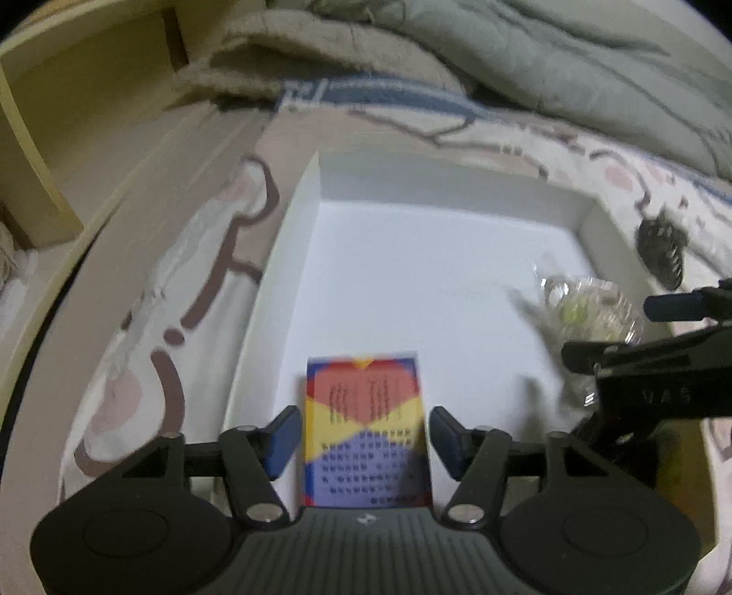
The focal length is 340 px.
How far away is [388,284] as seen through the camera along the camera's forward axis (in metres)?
0.24

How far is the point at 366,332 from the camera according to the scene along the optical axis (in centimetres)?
22.0

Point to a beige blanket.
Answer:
[320,60]

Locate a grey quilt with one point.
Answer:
(549, 60)

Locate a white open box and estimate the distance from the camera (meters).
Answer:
[302,215], 0.242 meters

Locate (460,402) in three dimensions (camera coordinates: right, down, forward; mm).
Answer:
(55, 40, 194)

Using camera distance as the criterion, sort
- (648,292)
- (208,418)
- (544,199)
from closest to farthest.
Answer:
(208,418), (648,292), (544,199)

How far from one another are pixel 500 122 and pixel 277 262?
1.347 feet

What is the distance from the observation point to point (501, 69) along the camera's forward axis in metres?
0.42

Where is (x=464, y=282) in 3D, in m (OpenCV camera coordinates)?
(0.074, -0.039, 0.248)

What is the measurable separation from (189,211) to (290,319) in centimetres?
20.8

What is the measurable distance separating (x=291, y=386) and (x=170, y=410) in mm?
74

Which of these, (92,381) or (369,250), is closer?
(92,381)

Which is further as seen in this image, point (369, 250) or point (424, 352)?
point (369, 250)

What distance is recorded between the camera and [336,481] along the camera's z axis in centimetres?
15.0

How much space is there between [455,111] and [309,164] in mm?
302

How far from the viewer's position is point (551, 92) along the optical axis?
17.46 inches

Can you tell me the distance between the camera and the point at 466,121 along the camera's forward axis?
396 mm

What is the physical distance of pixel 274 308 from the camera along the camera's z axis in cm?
19.3

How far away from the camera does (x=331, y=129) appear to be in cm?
36.3
